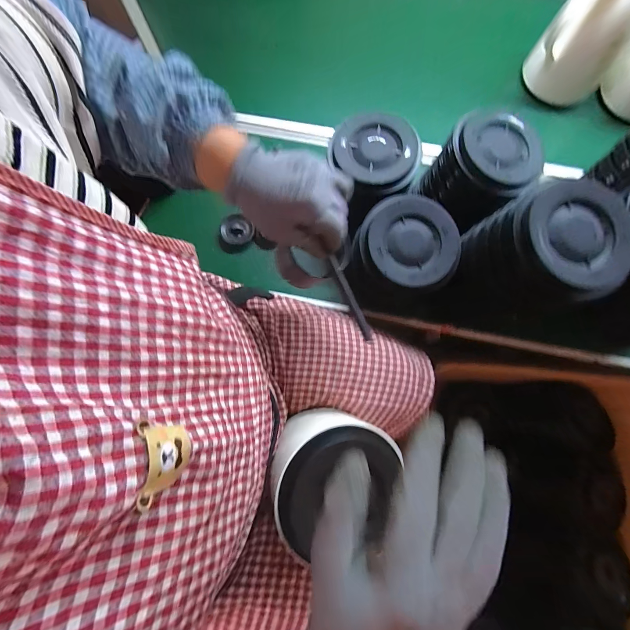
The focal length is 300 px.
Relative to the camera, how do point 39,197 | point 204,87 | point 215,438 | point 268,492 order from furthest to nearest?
point 268,492 → point 204,87 → point 215,438 → point 39,197

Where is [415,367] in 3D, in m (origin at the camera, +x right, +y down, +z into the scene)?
(0.140, 0.074, 0.417)

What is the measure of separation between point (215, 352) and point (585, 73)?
796 mm

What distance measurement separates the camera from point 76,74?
22.7 cm

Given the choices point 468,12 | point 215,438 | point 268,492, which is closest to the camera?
point 215,438

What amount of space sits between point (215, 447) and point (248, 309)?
0.709ft

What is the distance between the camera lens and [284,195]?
0.264 meters

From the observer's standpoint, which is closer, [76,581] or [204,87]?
[76,581]

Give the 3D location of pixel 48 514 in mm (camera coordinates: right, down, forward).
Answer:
(-110, 82, 124)

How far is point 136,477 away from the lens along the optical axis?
0.525ft

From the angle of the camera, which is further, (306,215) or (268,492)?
(268,492)

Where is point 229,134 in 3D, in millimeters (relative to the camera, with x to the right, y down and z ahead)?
(-76, -160, 264)

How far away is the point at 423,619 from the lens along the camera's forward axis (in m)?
0.145

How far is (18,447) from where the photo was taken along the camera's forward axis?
0.120 metres

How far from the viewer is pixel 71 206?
0.578 ft

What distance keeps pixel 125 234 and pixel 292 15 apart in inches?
24.55

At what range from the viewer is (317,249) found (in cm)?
31.8

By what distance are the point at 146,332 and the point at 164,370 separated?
2.9cm

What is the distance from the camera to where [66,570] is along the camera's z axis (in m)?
0.143

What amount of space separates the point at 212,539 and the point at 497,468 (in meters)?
0.198

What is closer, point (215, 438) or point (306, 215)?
point (215, 438)

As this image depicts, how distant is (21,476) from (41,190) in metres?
0.143

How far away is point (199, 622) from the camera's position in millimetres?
198
